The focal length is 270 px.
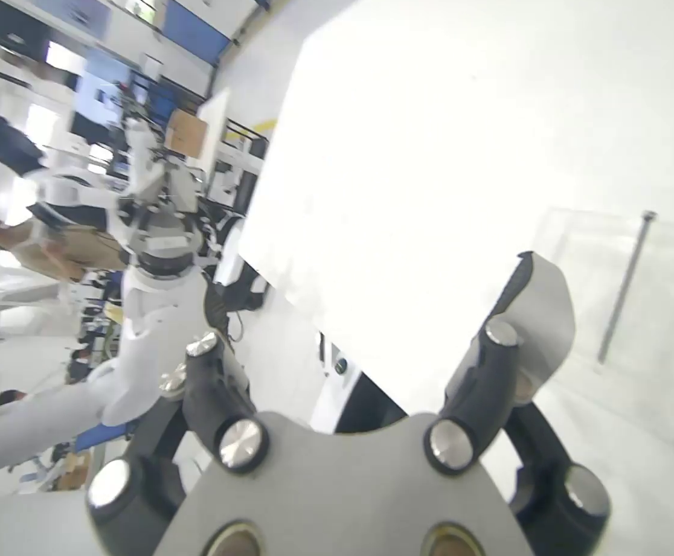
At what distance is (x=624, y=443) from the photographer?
15.4cm

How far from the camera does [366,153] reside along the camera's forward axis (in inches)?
16.36

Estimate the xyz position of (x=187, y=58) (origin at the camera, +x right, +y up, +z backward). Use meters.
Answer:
(-2.184, 3.282, -4.012)

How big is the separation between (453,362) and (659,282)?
0.537 ft

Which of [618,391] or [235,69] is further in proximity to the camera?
[235,69]

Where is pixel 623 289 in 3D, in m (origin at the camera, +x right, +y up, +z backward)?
(0.196, -0.008, -0.160)

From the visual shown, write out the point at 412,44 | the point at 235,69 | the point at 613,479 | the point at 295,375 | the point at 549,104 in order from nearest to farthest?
1. the point at 613,479
2. the point at 549,104
3. the point at 412,44
4. the point at 295,375
5. the point at 235,69

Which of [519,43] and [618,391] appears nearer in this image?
[618,391]

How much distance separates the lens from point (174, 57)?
3954 mm

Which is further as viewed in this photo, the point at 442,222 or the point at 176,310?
the point at 176,310

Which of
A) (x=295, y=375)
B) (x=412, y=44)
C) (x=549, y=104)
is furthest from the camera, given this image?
(x=295, y=375)

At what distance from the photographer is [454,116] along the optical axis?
289 mm

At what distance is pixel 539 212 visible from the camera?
20.9 cm

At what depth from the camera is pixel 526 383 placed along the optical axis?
7.5 centimetres

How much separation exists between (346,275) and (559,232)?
0.923 ft

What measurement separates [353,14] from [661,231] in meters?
0.65

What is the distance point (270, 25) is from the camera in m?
3.18

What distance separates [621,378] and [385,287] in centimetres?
23.4

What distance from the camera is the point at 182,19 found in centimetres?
344.6

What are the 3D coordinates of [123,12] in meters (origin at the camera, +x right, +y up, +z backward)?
(-2.728, 3.445, -3.526)

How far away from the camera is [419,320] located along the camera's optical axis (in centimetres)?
30.0

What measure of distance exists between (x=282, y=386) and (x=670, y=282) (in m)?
1.95

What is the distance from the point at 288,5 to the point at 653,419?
4.21 m
